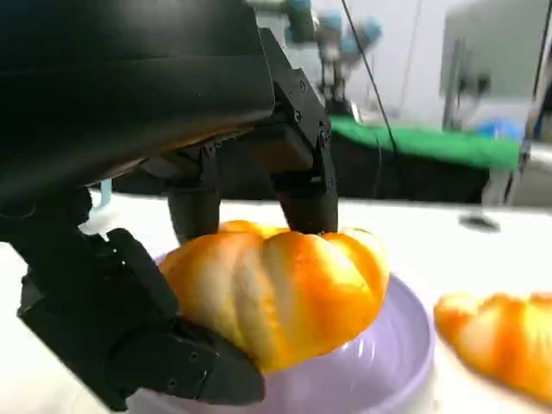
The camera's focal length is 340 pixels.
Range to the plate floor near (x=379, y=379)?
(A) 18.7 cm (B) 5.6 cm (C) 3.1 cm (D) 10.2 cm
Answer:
A
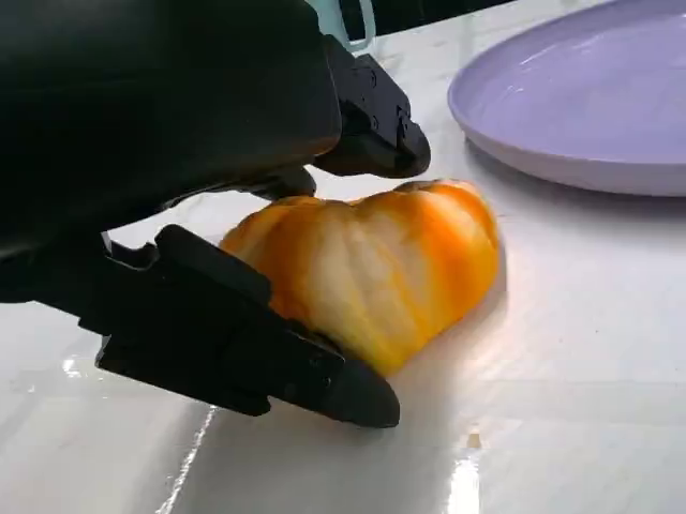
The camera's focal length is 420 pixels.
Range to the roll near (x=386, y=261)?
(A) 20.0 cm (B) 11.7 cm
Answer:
B
